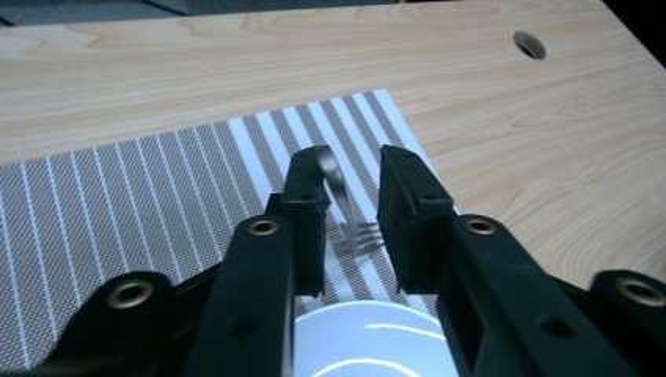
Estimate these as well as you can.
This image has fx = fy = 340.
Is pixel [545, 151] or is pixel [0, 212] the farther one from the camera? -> Pixel [545, 151]
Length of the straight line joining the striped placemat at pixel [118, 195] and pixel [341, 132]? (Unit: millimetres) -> 167 millimeters
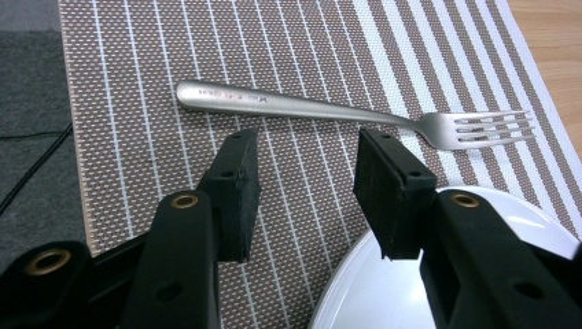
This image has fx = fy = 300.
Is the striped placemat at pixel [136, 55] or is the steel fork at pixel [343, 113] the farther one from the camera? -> The steel fork
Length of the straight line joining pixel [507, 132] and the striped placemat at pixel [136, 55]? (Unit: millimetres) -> 223 millimeters
